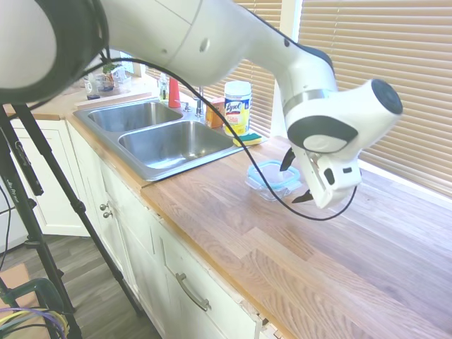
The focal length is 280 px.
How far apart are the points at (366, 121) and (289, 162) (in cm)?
27.5
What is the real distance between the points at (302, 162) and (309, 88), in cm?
21.8
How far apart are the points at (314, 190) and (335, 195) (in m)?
0.062
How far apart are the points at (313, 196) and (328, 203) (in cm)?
5.0
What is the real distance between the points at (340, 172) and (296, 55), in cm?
22.5
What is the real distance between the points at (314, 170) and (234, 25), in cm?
37.4
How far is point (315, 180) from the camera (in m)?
0.588
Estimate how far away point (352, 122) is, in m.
0.422
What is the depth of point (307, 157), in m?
0.603
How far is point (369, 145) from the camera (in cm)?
46.2
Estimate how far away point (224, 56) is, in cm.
30.1
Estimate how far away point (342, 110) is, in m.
0.415
